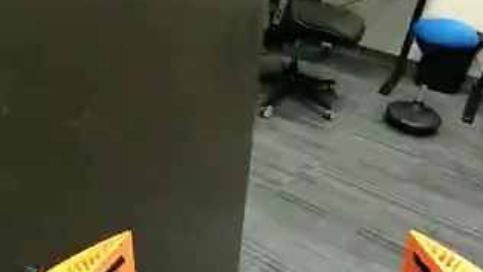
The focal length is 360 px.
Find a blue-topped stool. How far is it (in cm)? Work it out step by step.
Pixel: (450, 43)
Edges: (402, 130), (456, 21)
Size in the image = √((456 - 402)² + (130 - 21)²) = 122 px
Real size ≈ 61.7 cm
Distance from the camera = focal length × real size / size in the image = 360 × 61.7 / 122 = 182.1 cm
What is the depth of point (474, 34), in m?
1.818
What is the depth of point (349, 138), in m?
2.022
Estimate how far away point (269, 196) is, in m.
1.573
